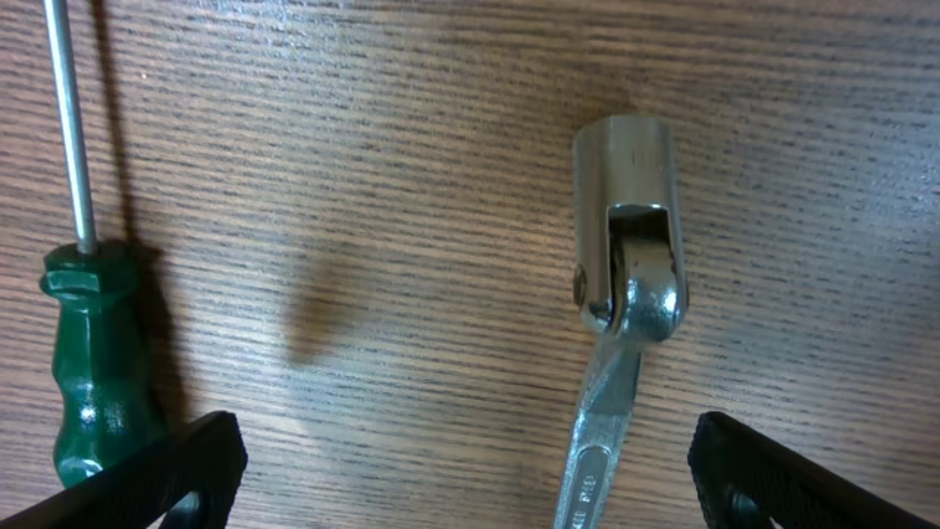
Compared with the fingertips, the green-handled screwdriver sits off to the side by 3.1in to the left.
